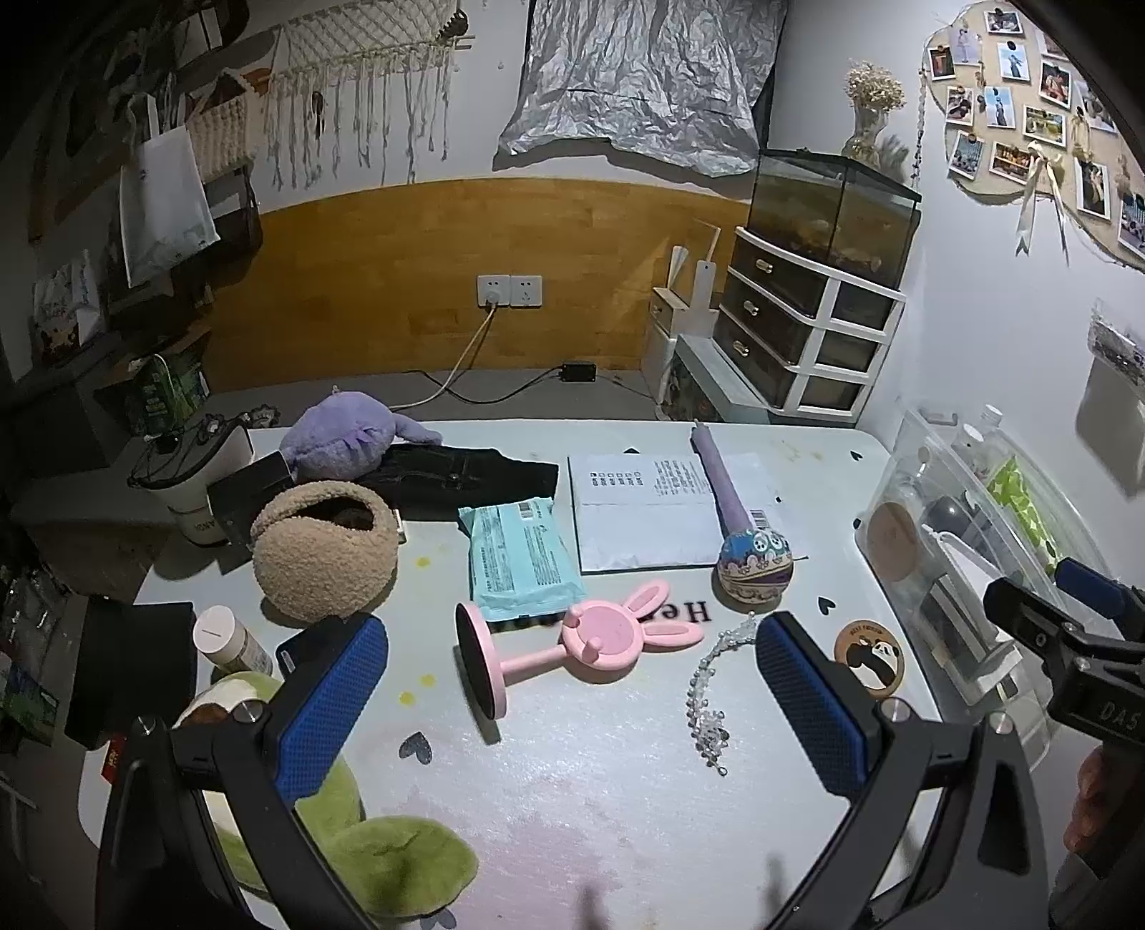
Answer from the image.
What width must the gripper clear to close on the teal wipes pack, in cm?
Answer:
9.5 cm
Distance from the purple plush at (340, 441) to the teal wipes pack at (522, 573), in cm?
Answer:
23.9 cm
